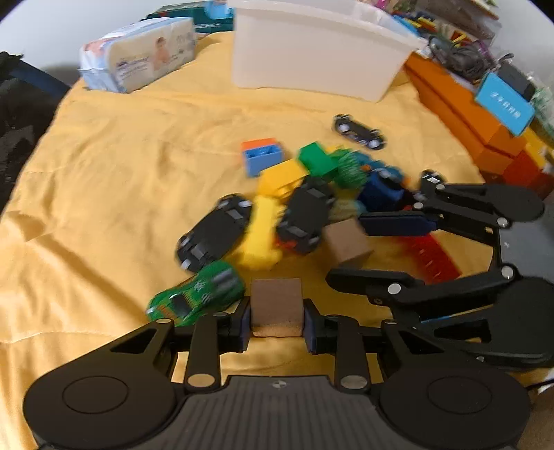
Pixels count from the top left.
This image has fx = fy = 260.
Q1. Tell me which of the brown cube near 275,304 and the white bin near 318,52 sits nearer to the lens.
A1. the brown cube

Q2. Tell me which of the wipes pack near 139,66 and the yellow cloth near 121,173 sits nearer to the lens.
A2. the yellow cloth

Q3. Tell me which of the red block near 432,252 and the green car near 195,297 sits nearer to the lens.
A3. the green car

